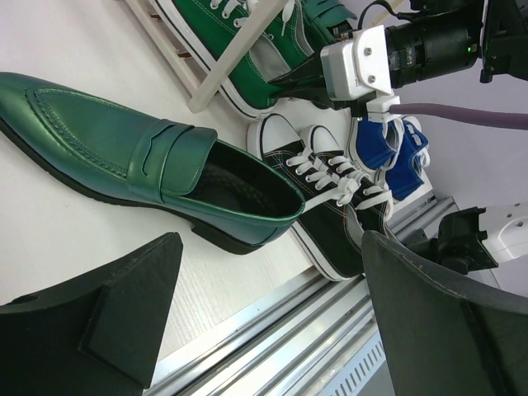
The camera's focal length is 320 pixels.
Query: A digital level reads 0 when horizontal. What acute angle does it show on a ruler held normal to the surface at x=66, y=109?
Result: 86°
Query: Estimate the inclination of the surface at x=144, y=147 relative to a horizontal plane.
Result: 32°
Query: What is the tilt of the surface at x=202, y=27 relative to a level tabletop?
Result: 64°
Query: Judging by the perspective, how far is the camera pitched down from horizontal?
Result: 49°
